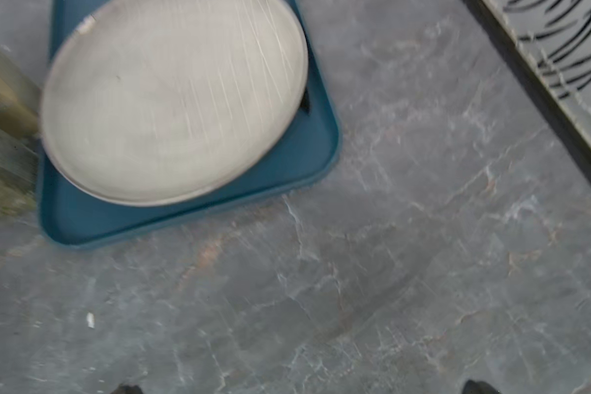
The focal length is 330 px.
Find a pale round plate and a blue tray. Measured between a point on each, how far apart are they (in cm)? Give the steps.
Pale round plate: at (176, 79), depth ≈ 26.7 cm
Blue tray: at (81, 222), depth ≈ 23.6 cm
Offset across the image ≈ 12.1 cm
Depth offset = 26.7 - 23.6 = 3.1 cm
Straight-line distance = sqrt(offset across the image^2 + depth offset^2) = sqrt(12.1^2 + 3.1^2) = 12.5 cm
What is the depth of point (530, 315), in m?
0.195
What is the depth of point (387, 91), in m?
0.259
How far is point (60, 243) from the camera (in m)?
0.223
